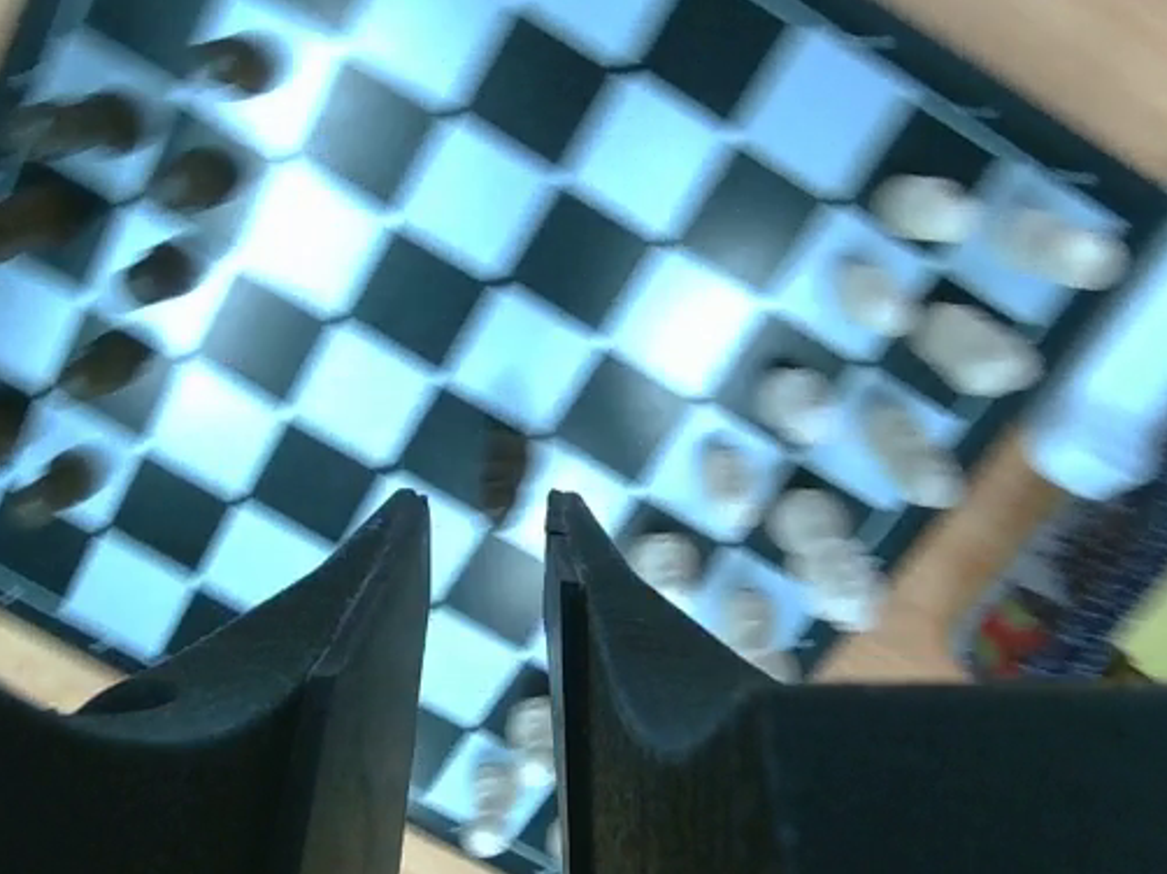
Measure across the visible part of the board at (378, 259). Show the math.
Actual size ≈ 27.8 cm
Edge pixels: (3, 64), (912, 538)
Size in pixels = √((912 - 3)² + (538 - 64)²) = 1025 px
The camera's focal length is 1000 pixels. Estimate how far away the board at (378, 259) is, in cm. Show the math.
Distance = focal length × actual size / size in pixels = 1000 × 27.8 / 1025 = 27.1 cm
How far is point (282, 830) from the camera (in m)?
0.063
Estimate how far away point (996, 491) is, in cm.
29.3
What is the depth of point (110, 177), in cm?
26.4
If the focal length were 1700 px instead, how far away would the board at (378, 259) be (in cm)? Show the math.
Distance = focal length × actual size / size in pixels = 1700 × 27.8 / 1025 = 46.1 cm
